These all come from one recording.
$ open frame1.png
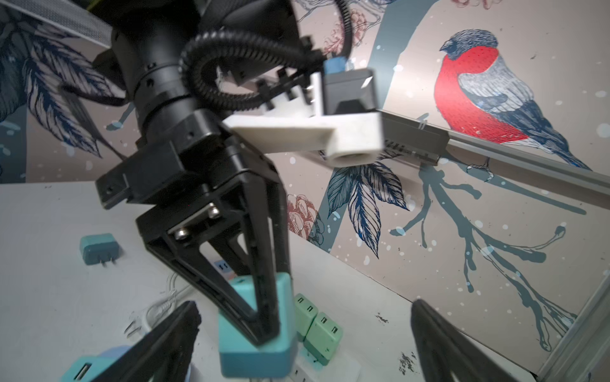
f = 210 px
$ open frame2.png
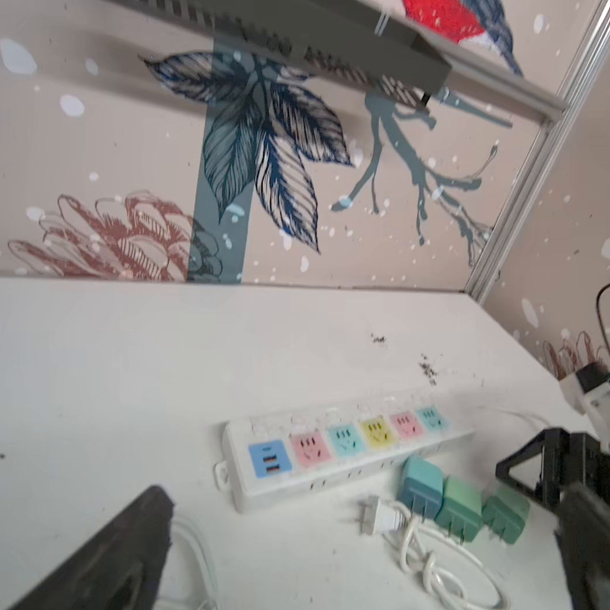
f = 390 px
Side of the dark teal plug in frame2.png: right.
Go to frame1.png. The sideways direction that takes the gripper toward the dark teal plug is left.
